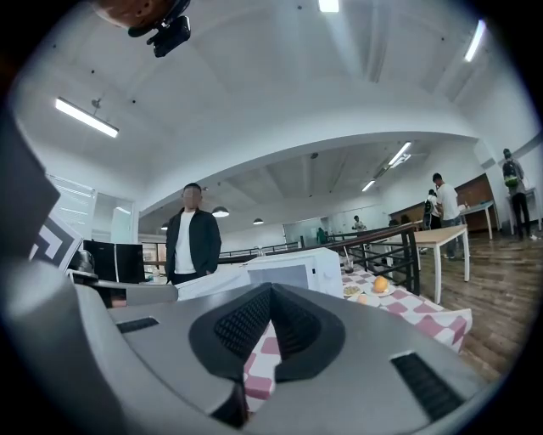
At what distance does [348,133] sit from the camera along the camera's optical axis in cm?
125.0

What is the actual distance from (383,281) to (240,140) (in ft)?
6.797

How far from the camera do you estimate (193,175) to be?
5.897ft

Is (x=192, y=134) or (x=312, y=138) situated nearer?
(x=312, y=138)

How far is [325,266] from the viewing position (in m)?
0.465

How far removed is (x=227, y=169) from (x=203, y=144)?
81.8cm

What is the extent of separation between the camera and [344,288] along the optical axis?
61.0cm

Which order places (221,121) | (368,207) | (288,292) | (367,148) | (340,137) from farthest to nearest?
(368,207) > (367,148) > (221,121) > (340,137) > (288,292)

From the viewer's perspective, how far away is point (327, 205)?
447.3 cm

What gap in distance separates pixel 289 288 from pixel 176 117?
118.09 inches

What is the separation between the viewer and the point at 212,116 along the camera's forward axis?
6.003ft

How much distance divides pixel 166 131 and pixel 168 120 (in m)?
0.273

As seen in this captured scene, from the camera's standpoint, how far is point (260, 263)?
0.559 metres

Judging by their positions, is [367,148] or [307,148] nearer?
[307,148]

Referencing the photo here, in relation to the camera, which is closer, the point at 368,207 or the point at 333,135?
the point at 333,135

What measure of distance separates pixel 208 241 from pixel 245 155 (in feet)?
3.836

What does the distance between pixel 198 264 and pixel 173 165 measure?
2173mm

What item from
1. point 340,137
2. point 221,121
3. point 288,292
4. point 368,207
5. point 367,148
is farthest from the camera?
point 368,207

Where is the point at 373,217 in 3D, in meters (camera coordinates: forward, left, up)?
(3.865, -3.662, -0.063)

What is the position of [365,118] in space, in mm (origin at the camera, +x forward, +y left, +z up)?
(1219, -1245, 1297)

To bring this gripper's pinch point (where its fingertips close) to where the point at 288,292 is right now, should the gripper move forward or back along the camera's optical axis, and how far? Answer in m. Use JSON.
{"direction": "back", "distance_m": 0.020}

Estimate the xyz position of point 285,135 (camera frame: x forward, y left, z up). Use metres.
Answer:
(1.471, -0.179, 1.031)

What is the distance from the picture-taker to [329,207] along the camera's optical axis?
443.9cm

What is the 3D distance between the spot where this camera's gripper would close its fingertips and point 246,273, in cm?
52.3

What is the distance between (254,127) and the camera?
1622 millimetres

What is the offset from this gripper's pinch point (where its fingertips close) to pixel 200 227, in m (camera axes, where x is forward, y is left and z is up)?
(0.903, 0.599, -0.042)

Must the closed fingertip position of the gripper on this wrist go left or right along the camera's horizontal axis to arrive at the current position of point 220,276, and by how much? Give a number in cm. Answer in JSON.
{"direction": "left", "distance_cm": 17.0}
